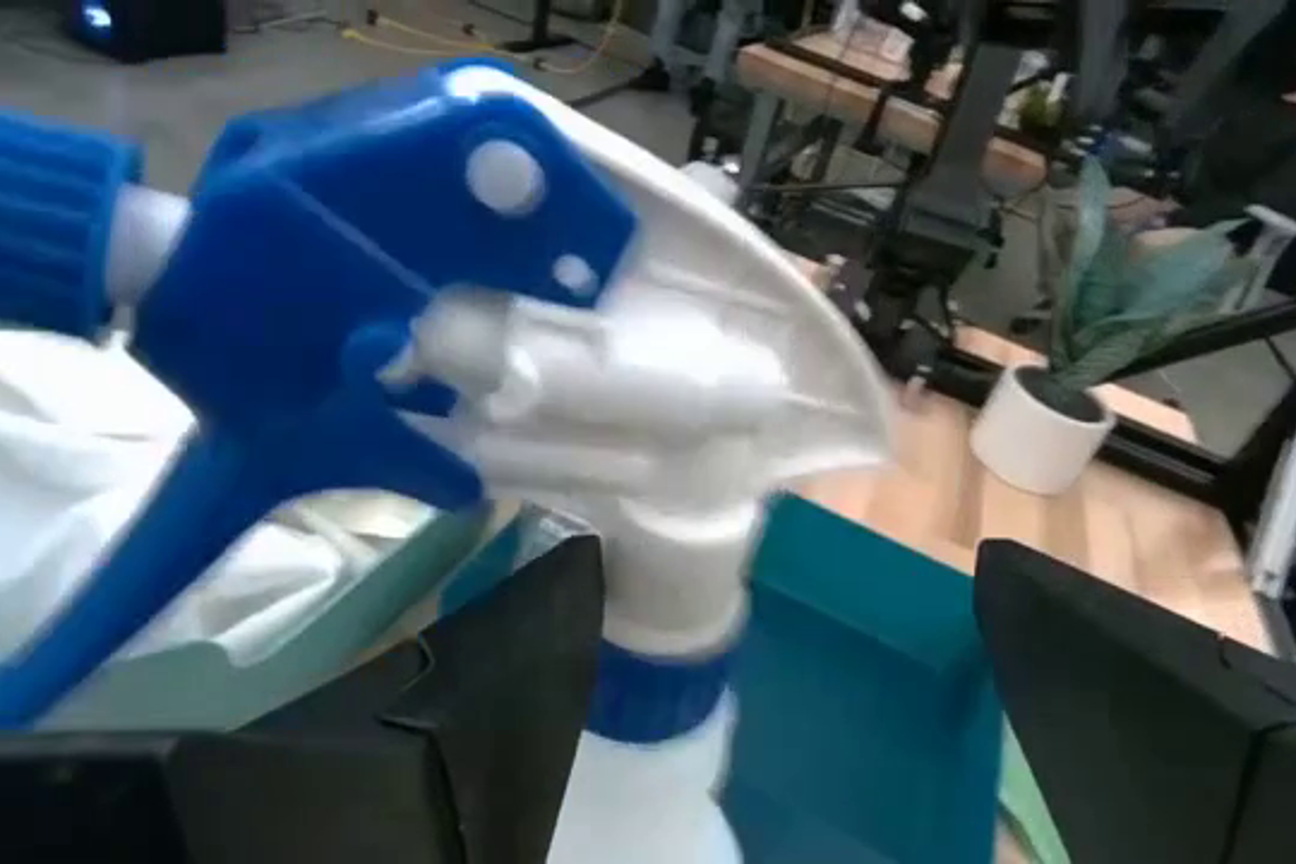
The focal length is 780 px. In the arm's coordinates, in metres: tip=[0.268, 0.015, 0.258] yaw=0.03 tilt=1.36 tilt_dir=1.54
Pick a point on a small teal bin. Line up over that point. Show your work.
Small teal bin: pixel (860, 788)
Where the gripper would land: below the image
Error right in the image ≈ 0.130 m
Error up in the image ≈ 0.150 m
Image right, in the arm's axes = (cos(yaw), sin(yaw)) = (cos(0.03), sin(0.03)) = (1.000, 0.030)
Image up, in the arm's axes = (-sin(yaw), cos(yaw)) = (-0.030, 1.000)
Move = error right × image right + error up × image up = 0.130 × (1.000, 0.030) + 0.150 × (-0.030, 1.000) = (0.126, 0.154) m
Target = tip + move = (0.268, 0.015) + (0.126, 0.154) = (0.394, 0.169) m
Distance to move = √(0.126² + 0.154²) = 0.199 m
Lined up already (within 0.02 m)? 0.199 ≥ 0.02, so no
